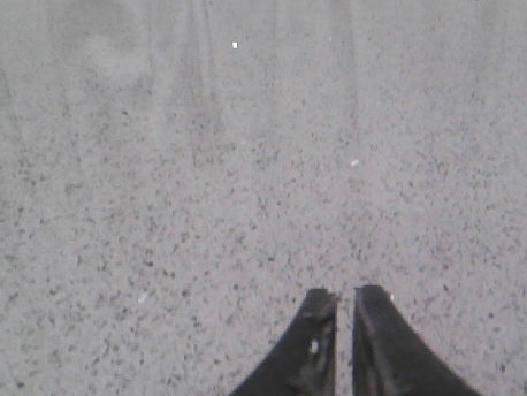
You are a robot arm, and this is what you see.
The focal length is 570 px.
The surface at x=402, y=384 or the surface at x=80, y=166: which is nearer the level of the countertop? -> surface at x=80, y=166
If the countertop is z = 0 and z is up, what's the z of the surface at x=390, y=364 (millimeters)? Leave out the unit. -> 74
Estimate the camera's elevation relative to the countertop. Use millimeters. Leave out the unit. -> 138
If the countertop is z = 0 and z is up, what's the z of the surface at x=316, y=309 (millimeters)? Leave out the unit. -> 63
